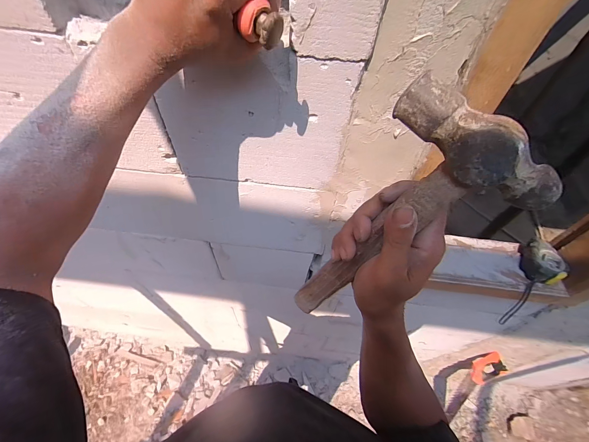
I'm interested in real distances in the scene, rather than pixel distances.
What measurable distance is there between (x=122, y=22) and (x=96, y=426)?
1.523m

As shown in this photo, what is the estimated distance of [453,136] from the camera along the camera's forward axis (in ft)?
0.554

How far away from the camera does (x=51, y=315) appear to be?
0.728 feet

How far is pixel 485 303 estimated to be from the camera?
698 mm

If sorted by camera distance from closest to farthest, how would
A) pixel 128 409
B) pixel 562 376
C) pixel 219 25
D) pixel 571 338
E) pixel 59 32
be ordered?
pixel 219 25
pixel 59 32
pixel 571 338
pixel 562 376
pixel 128 409

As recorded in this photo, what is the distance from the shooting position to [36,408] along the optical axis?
0.595 feet

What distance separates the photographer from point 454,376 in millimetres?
1225

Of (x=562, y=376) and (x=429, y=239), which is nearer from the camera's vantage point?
(x=429, y=239)

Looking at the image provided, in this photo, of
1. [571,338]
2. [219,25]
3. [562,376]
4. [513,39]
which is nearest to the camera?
[219,25]

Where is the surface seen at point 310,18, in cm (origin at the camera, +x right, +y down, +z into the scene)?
(1.5, -19.0, 26.3)

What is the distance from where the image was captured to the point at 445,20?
0.260 meters

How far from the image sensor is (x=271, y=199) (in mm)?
477

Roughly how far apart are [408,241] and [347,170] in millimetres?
214

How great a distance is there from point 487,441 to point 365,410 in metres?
1.221

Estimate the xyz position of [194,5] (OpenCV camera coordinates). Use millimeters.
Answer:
(-71, -153, 200)

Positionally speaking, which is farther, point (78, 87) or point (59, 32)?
point (59, 32)

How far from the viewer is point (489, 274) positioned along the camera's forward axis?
591mm

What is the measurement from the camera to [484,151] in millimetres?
160

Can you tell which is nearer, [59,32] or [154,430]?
[59,32]

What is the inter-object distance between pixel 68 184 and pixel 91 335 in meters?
1.502

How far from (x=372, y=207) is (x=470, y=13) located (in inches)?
7.83

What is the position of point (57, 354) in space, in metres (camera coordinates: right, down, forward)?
(-0.182, 0.102, 0.215)

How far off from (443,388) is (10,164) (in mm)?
1582
